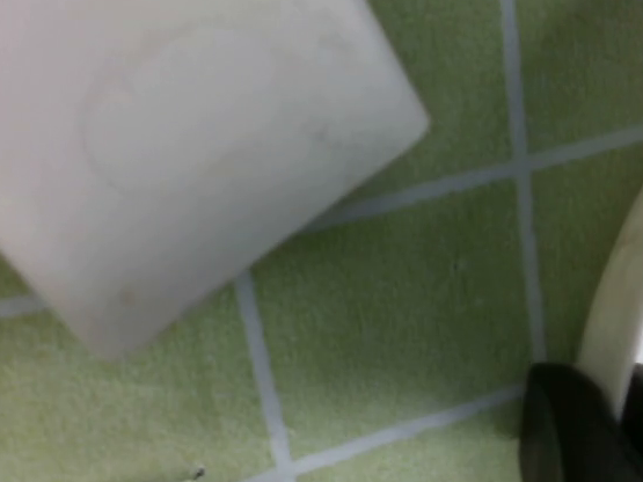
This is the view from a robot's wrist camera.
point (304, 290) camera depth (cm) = 11
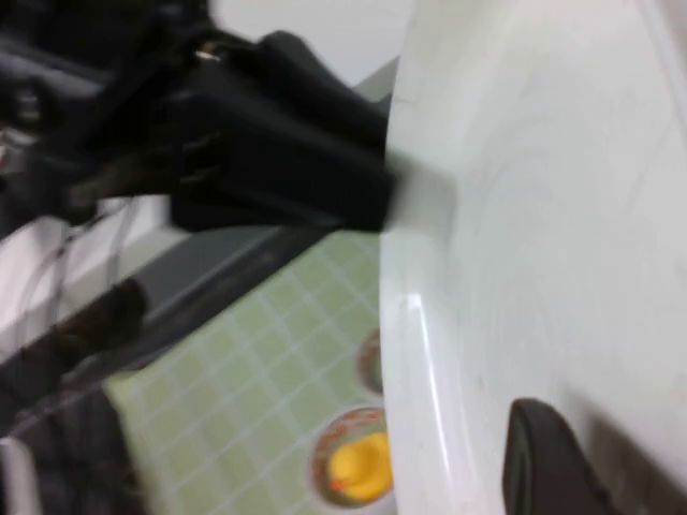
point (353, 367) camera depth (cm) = 58
